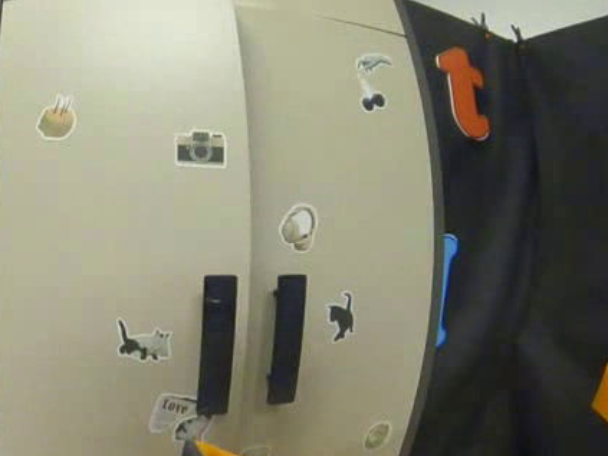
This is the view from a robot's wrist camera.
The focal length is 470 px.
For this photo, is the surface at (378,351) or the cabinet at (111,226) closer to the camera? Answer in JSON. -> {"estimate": "cabinet at (111,226)"}
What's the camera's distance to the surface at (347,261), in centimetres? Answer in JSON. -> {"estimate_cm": 44.0}
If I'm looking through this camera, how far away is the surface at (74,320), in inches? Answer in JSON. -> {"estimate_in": 13.1}
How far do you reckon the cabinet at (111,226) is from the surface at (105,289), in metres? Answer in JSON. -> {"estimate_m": 0.060}
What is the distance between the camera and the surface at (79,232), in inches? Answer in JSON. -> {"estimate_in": 13.2}
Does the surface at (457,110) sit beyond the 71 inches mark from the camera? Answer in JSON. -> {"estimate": false}
